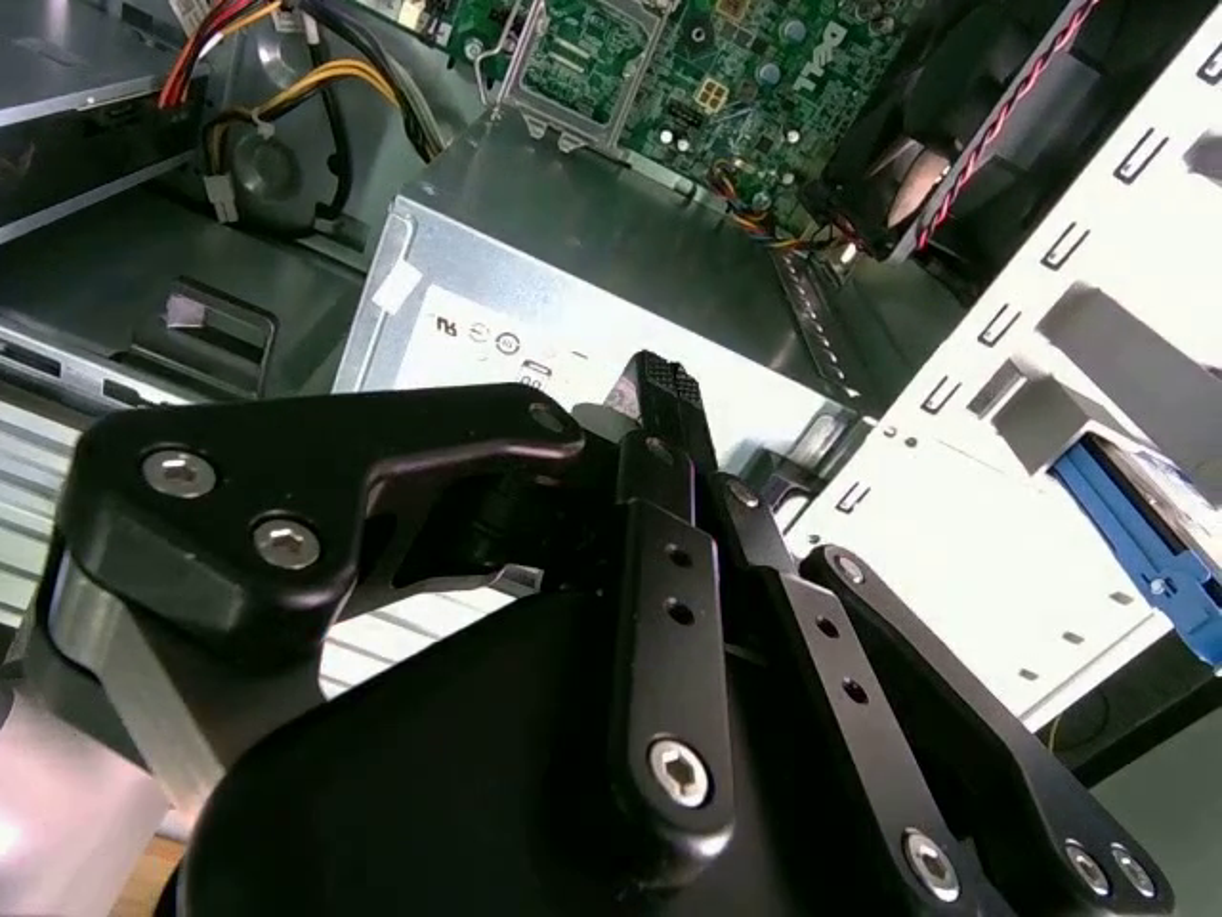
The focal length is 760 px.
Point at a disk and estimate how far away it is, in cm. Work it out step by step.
Position in the image: (1142, 543)
Opposite edges: (1128, 572), (1175, 533)
Size in pixels = √((1175 - 1128)² + (572 - 533)²) = 61 px
True size ≈ 2.3 cm
Distance = focal length · true size / size in pixels = 760 · 2.3 / 61 = 28.7 cm
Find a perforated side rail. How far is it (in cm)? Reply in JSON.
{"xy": [974, 478], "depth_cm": 41.8}
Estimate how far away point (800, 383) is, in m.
0.214
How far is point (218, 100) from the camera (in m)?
0.313
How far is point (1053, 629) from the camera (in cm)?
47.7
